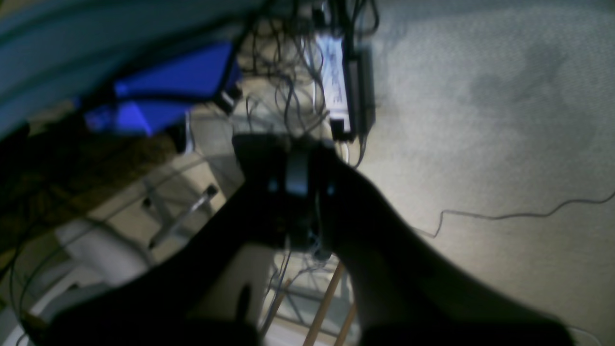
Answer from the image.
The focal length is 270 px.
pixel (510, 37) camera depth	51 cm
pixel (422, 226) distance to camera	86 cm
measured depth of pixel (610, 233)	63 cm
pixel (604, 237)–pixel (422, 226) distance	42 cm
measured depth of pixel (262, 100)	78 cm
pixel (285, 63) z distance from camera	68 cm
